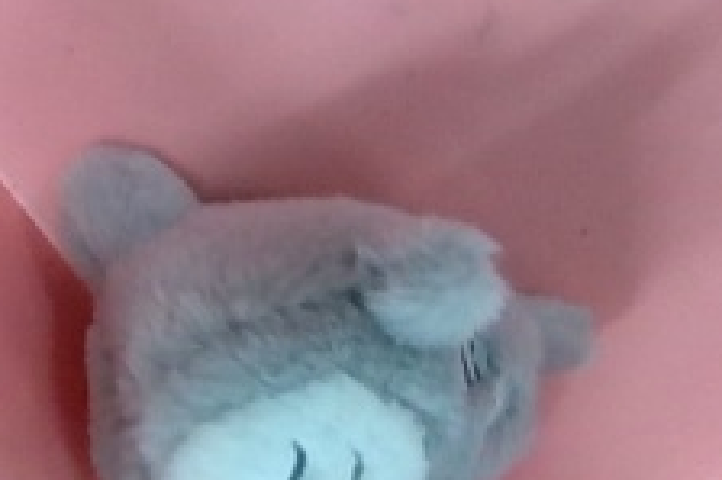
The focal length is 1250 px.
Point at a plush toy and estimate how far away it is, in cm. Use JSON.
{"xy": [314, 365], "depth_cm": 22.3}
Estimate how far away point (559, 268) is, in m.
0.292
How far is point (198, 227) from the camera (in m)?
0.253
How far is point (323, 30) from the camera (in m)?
0.279
